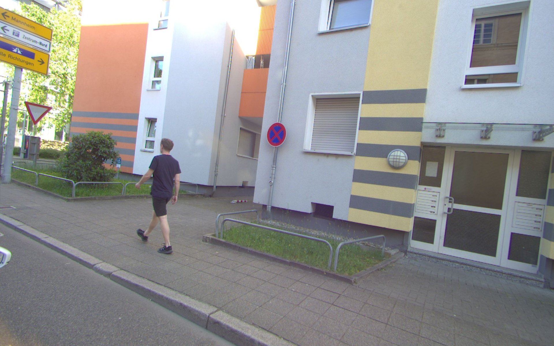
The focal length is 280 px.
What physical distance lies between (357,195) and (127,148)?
39.9ft

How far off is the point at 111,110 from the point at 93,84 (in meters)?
2.18

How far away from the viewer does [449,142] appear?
5475 millimetres

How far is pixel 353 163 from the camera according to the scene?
6.31m

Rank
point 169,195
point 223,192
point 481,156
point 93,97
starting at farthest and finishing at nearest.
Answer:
point 93,97, point 223,192, point 481,156, point 169,195

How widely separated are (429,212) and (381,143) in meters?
1.71

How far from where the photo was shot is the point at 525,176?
5.14 m

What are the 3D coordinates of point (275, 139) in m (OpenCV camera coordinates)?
(-0.08, -0.99, 7.14)

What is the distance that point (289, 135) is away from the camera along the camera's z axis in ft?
23.3

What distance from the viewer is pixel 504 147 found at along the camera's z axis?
514 centimetres

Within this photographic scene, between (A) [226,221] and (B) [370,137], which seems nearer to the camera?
(B) [370,137]

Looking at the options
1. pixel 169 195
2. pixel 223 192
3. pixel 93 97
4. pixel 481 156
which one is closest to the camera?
pixel 169 195

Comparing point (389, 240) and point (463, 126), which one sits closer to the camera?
point (463, 126)

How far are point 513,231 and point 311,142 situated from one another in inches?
172

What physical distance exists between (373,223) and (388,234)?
1.29ft

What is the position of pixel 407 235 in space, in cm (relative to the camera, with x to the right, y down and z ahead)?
(266, 109, 585)

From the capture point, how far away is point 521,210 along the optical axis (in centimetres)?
518

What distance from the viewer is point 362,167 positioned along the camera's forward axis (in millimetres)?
6223

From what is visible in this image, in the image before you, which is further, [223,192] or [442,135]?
[223,192]

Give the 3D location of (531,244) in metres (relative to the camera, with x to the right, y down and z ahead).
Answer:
(4.58, 1.12, 5.16)

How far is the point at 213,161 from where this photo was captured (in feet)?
39.4

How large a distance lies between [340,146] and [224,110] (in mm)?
6753

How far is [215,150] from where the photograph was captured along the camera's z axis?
1201cm
